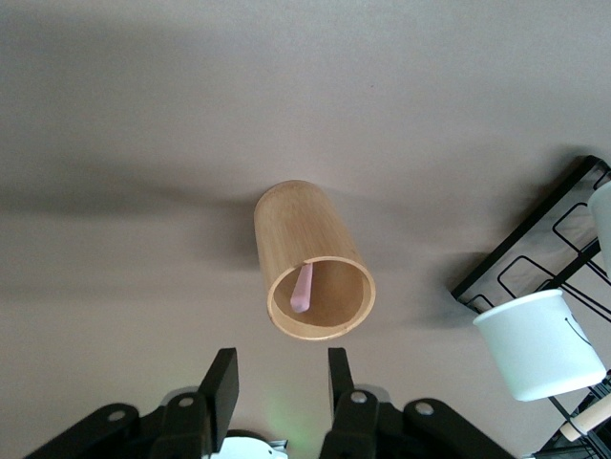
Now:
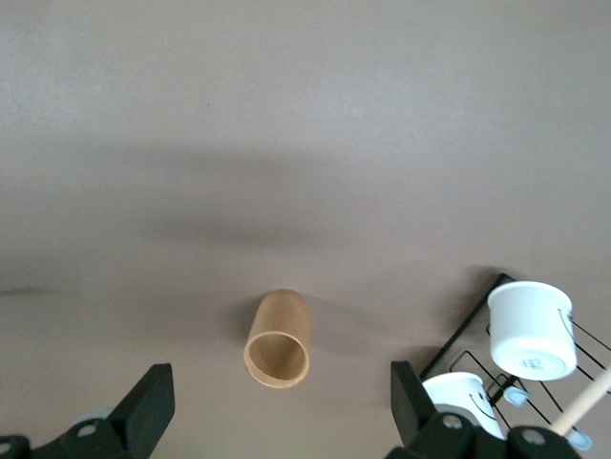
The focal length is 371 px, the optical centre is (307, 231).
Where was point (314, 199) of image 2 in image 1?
[363, 18]
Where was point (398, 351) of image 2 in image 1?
[439, 260]
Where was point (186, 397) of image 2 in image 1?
[140, 342]
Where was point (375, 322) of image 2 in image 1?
[419, 225]
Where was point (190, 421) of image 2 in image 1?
[149, 369]
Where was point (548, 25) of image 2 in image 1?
out of view
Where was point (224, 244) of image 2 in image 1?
[195, 100]
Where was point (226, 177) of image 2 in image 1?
out of view
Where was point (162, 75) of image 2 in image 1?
out of view
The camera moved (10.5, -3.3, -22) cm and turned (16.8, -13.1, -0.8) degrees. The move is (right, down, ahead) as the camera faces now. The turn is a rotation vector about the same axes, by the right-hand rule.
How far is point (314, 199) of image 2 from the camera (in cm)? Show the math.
Same point in image 1: (363, 18)
Lens distortion: small
Without the rotation = (363, 18) rotated by (-16.8, 13.1, 0.8) degrees = (445, 139)
Parallax in x = 445 − 314 = 131 px
Pixels from centre = 445 − 307 = 138 px
Depth = (focal length × move right − pixels from centre × move ahead) / parallax = (371 × 10.5 − 138 × (-22)) / 131 = (3895.5 − (-3036)) / 131 = 6931.5 / 131 = 52.9 cm
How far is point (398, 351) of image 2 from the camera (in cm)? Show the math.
Same point in image 1: (439, 260)
Lens distortion: small
Without the rotation = (439, 260) rotated by (-16.8, 13.1, 0.8) degrees = (559, 390)
Parallax in x = 559 − 398 = 161 px
Pixels from centre = 559 − 307 = 252 px
Depth = (focal length × move right − pixels from centre × move ahead) / parallax = (371 × 10.5 − 252 × (-22)) / 161 = (3895.5 − (-5544)) / 161 = 9439.5 / 161 = 58.6 cm
